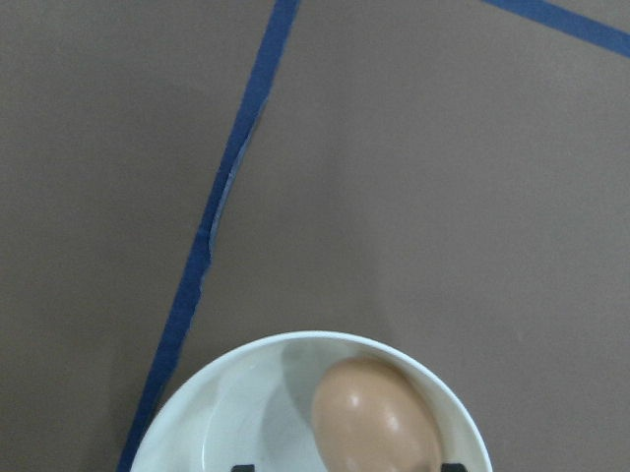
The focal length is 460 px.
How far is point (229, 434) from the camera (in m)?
0.187
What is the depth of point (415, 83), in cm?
19.6
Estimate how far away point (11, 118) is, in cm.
18.8
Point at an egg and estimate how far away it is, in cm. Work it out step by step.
Location: (372, 423)
Endpoints: (311, 414), (431, 414)
Size in pixels = 431 - 311 = 120 px
Physical size ~ 4.4 cm
Depth = focal length * physical size / size in pixels = 460 * 4.4 / 120 = 16.9 cm
